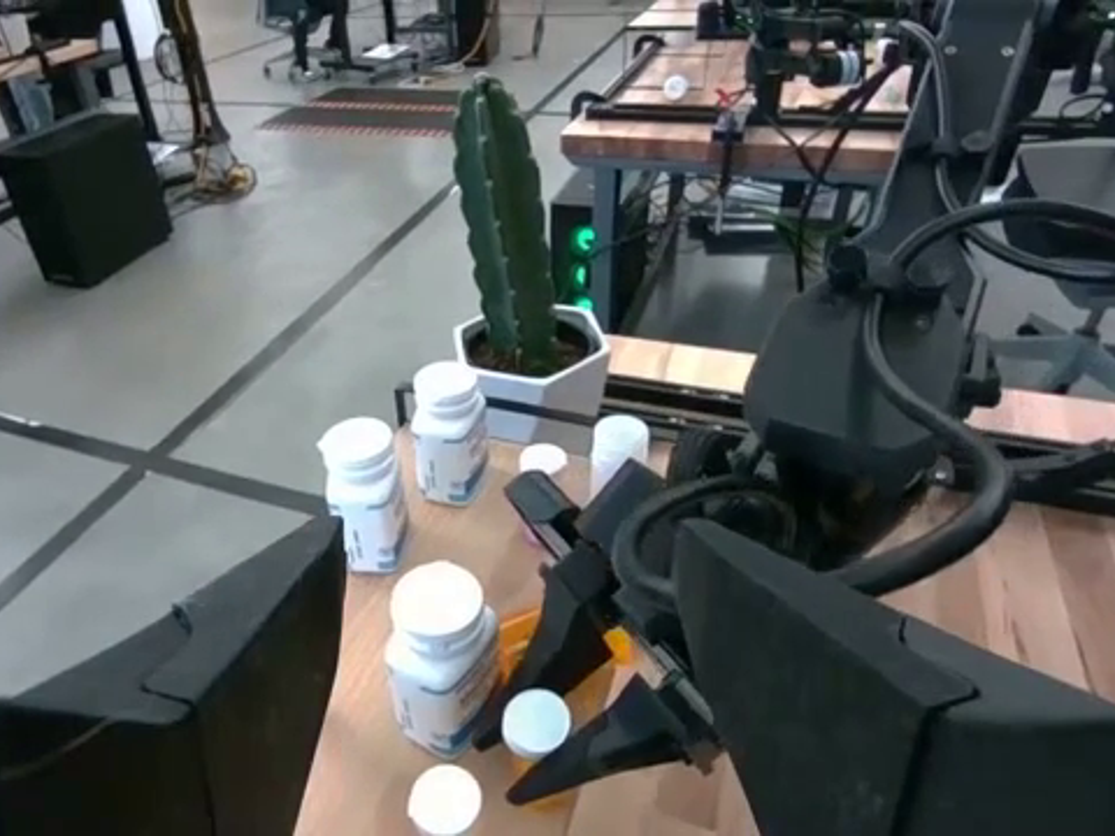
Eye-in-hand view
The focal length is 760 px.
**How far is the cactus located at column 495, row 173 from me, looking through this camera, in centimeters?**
~57.5cm

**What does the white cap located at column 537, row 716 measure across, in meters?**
~0.027m

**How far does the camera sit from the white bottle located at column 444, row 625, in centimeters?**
~31.2cm

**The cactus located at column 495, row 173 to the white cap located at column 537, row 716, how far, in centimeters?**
~41.2cm

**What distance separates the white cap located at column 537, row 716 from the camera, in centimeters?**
~30.3cm

